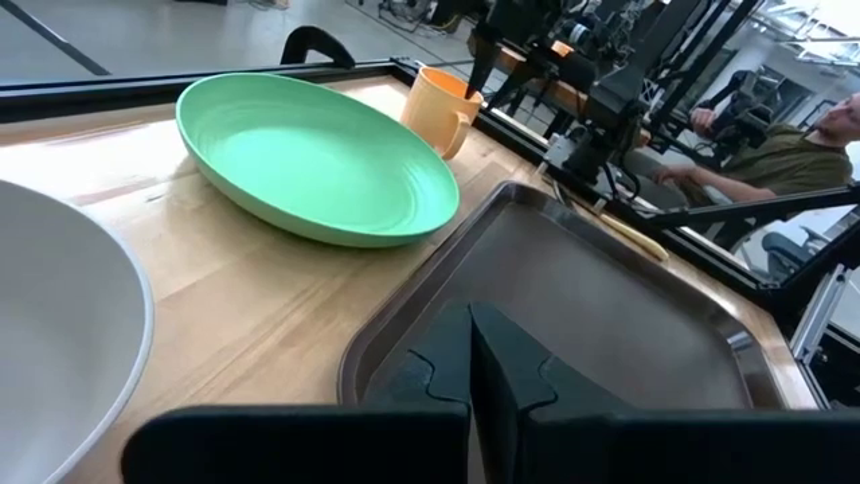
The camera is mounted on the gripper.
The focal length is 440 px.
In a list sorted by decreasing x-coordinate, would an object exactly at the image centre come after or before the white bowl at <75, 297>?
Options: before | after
before
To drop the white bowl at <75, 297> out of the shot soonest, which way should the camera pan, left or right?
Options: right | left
right
